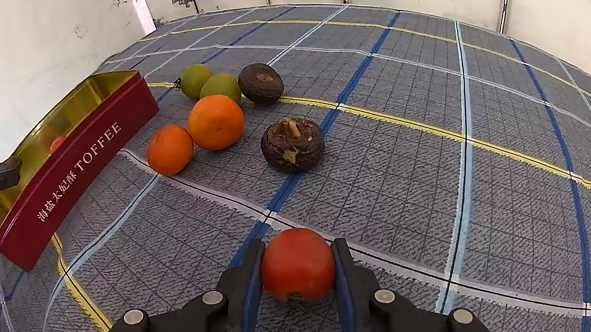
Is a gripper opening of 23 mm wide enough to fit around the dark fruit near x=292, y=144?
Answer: no
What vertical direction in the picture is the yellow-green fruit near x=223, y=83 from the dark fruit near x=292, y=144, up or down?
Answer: up
